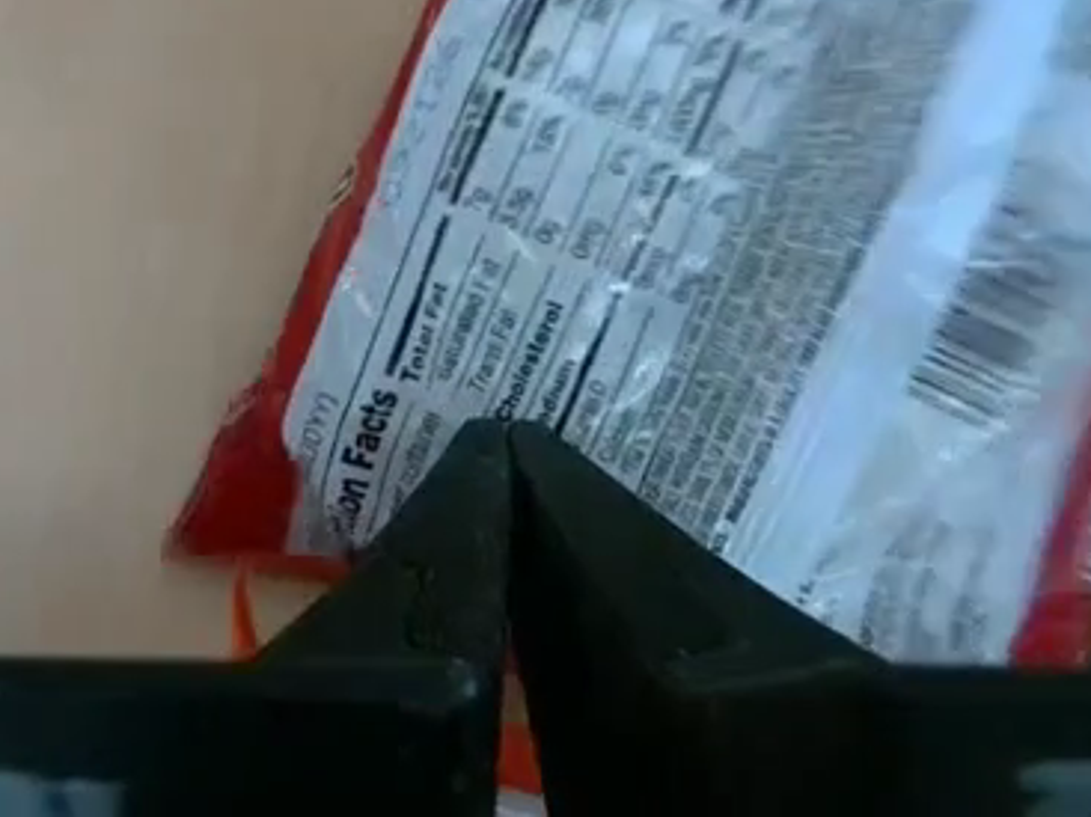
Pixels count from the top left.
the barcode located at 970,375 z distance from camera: 11 cm.
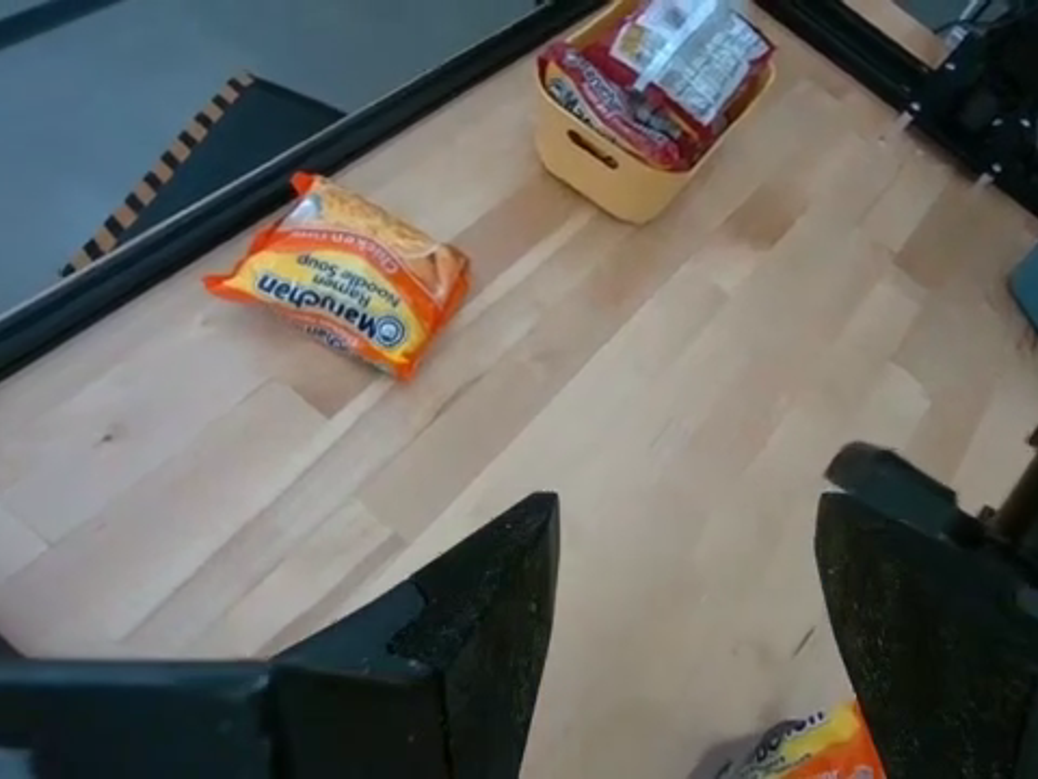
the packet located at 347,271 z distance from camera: 45 cm.
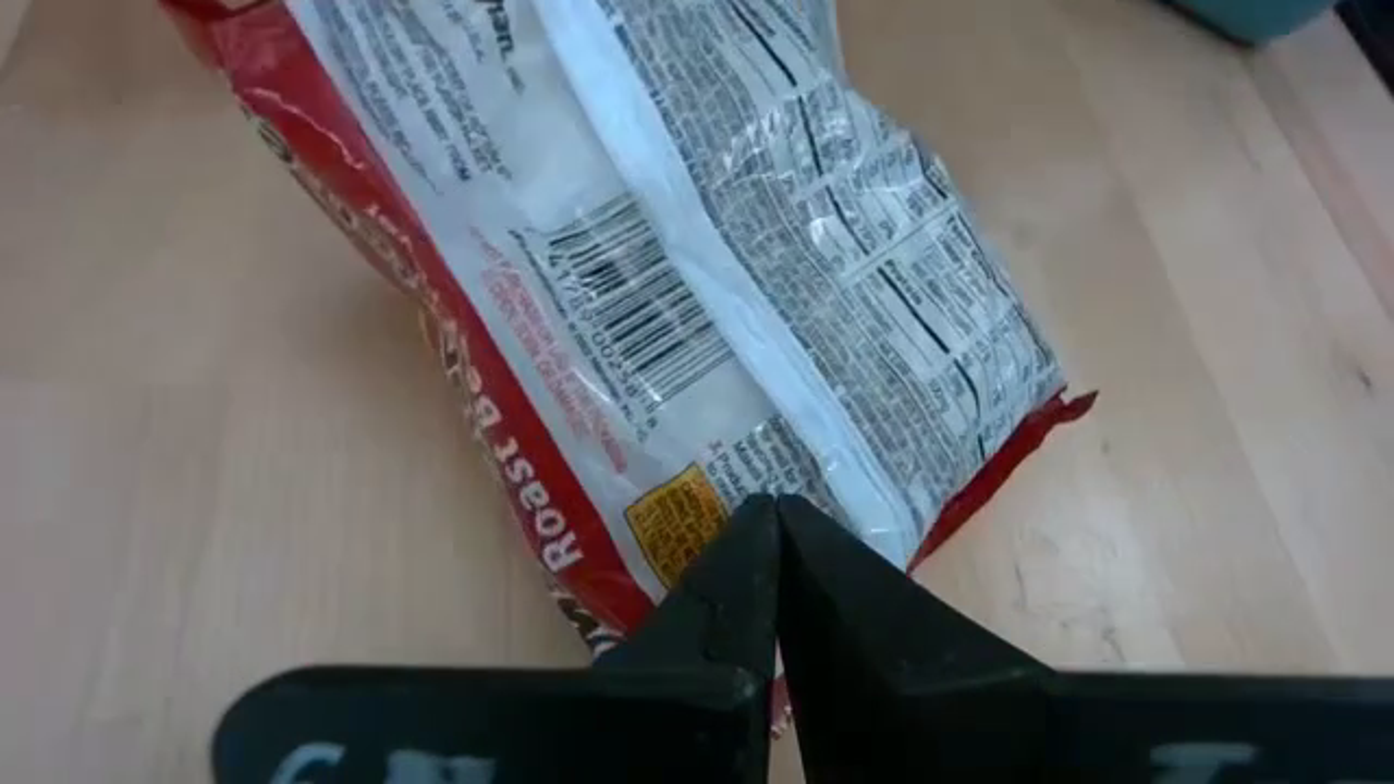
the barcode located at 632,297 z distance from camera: 10 cm.
